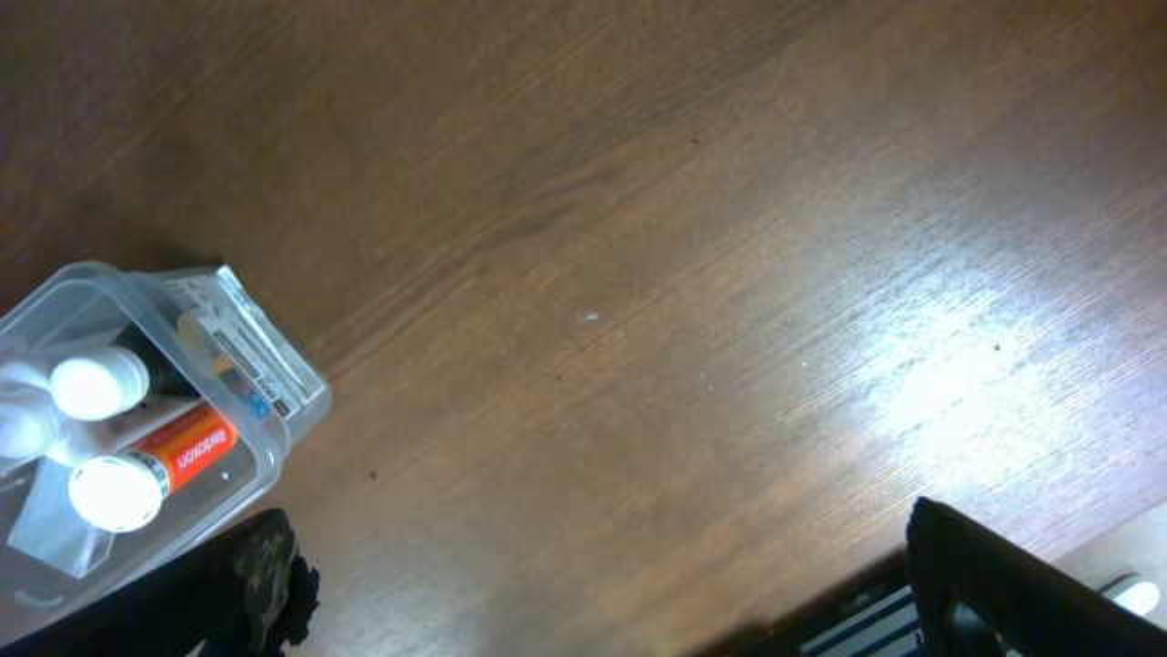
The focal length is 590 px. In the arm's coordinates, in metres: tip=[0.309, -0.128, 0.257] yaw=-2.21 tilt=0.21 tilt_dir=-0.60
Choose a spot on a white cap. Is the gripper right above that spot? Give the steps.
White cap: pixel (99, 382)
Going straight down, the gripper lands at: (585, 288)
Offset right in the image: about -0.209 m
Offset up in the image: about -0.024 m
Image right, in the arm's axes = (cos(yaw), sin(yaw)) = (cos(-2.21), sin(-2.21)) = (-0.597, -0.803)
Image up, in the arm's axes = (-sin(yaw), cos(yaw)) = (0.803, -0.597)
Move = offset right * image right + offset up * image up = -0.209 * (-0.597, -0.803) + (-0.024) * (0.803, -0.597) = (0.106, 0.182) m
Target = tip + move = (0.309, -0.128) + (0.106, 0.182) = (0.415, 0.054) m
Length of the move = sqrt(0.106^2 + 0.182^2) = 0.211 m
Lined up (within 0.02 m)? 0.211 >= 0.02, so no
